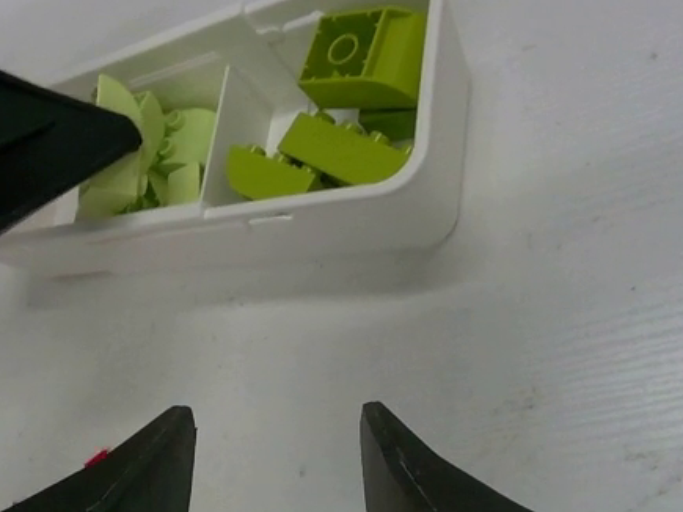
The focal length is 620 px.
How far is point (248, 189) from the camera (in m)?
0.262
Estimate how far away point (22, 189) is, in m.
0.220
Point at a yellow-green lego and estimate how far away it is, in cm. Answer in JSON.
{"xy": [363, 62], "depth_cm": 23.8}
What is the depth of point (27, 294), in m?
0.398
